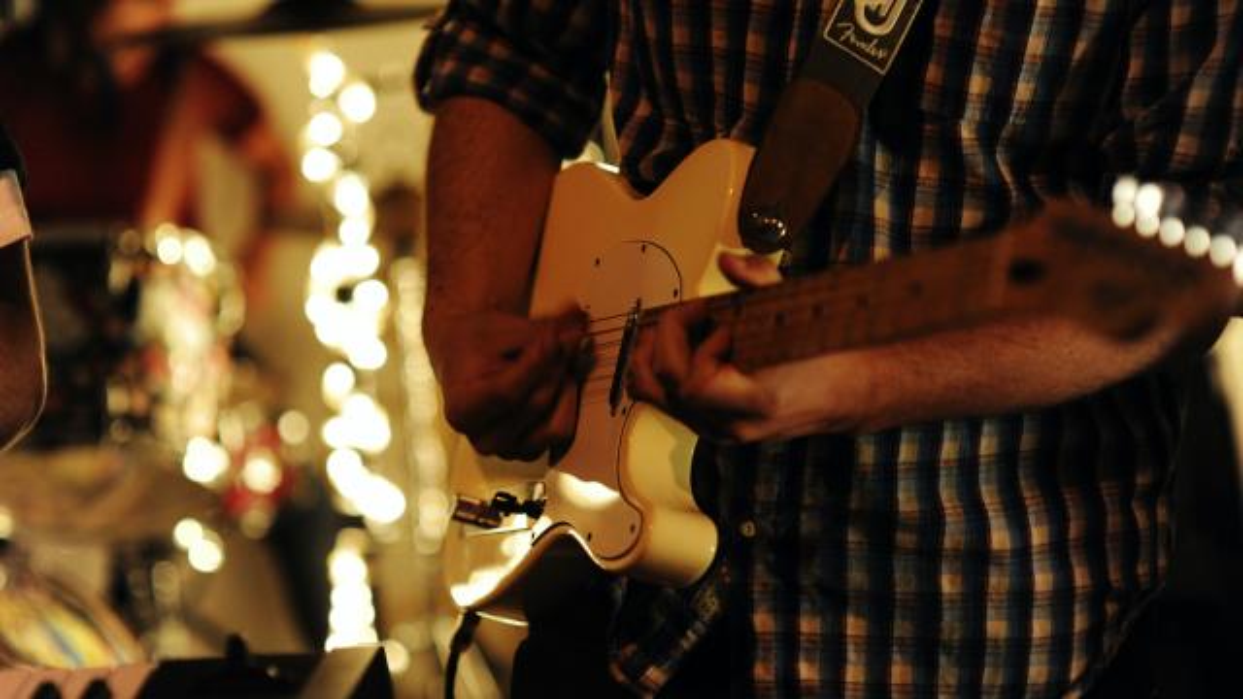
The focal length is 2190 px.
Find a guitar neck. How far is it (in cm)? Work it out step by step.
Location: (876, 301)
Edges: (713, 321), (1040, 266)
Size in the image = √((1040 - 713)² + (321 - 266)²) = 332 px
True size ≈ 26.5 cm
Depth = focal length × true size / size in the image = 2190 × 26.5 / 332 = 174.8 cm
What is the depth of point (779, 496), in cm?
206.4
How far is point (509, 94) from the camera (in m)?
2.38
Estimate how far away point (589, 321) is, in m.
2.18
